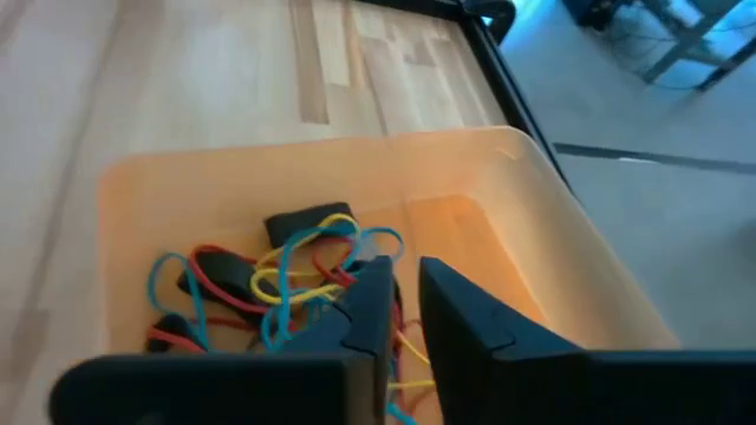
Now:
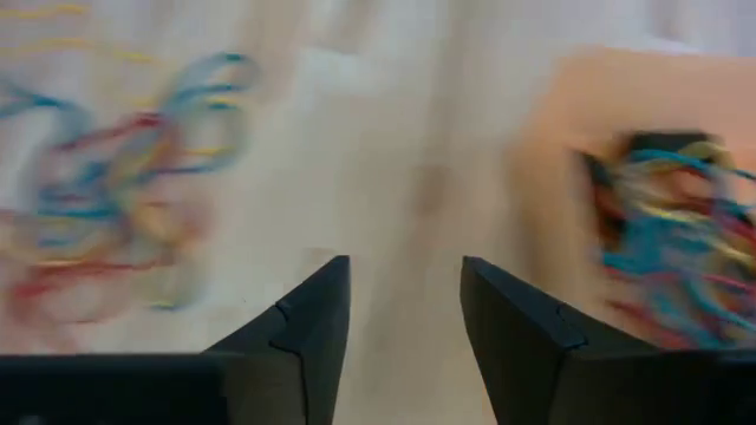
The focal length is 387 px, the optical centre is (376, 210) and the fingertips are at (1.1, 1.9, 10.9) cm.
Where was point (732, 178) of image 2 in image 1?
[374, 238]
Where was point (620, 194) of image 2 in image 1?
[253, 289]
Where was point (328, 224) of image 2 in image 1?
out of view
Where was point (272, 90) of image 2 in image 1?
out of view
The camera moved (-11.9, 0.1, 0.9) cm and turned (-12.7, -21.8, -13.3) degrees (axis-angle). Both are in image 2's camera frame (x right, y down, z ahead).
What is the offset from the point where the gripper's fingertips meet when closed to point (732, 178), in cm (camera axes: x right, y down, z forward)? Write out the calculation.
In image 1: (374, 238)
Lens distortion: small
Without the rotation = (374, 238) rotated by (12.7, 21.8, 13.3) degrees = (532, 167)
Parallax in x = 532 - 732 = -200 px
Pixels from centre = 532 - 376 = 156 px
Depth = (focal length * move right - pixels from centre * move ahead) / parallax = (387 * (-11.9) - 156 * 0.9) / (-200) = (-4605.3 - 140.4) / (-200) = -4745.7 / (-200) = 23.7 cm
Right of the camera ~ 22.2 cm
Down from the camera ~ -2.0 cm
Offset = (right, down, depth) - fingertips = (22.2, -2.0, 23.7) - (1.1, 1.9, 10.9) = (21.1, -3.9, 12.8) cm
If I closed now, would that point be between the fingertips? no
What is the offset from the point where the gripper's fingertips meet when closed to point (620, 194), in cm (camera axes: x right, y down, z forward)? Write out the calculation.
In image 1: (253, 289)
Lens distortion: small
Without the rotation = (253, 289) rotated by (12.7, 21.8, 13.3) degrees = (400, 188)
Parallax in x = 400 - 620 = -220 px
Pixels from centre = 400 - 376 = 24 px
Depth = (focal length * move right - pixels from centre * move ahead) / parallax = (387 * (-11.9) - 24 * 0.9) / (-220) = (-4605.3 - 21.6) / (-220) = -4626.9 / (-220) = 21.0 cm
Right of the camera ~ 13.4 cm
Down from the camera ~ -0.9 cm
Offset = (right, down, depth) - fingertips = (13.4, -0.9, 21.0) - (1.1, 1.9, 10.9) = (12.3, -2.8, 10.1) cm
If I closed now, would that point be between the fingertips? no
